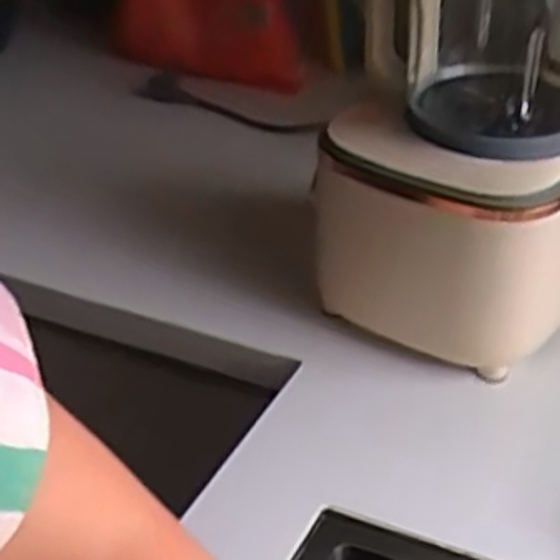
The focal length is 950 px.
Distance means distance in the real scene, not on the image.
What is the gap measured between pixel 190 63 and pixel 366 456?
749 millimetres

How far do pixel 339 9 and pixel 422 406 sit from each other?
2.115 feet

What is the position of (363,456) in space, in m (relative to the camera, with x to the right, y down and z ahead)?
(0.067, 0.142, 0.758)

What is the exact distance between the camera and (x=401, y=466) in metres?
0.751

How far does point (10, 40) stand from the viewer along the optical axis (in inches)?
54.35

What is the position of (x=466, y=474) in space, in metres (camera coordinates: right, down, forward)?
(0.148, 0.155, 0.738)

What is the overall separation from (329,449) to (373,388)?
64 mm

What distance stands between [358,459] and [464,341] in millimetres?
129

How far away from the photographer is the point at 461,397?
0.738 metres

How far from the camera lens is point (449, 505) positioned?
74.6 centimetres

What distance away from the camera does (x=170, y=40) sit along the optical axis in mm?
1364

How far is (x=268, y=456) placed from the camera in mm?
767

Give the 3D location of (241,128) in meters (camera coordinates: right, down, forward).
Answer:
(-0.043, -0.178, 1.165)

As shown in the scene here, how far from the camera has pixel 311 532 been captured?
61.8cm

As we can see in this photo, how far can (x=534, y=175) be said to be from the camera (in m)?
0.649

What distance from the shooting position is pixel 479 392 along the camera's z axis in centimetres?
73.7
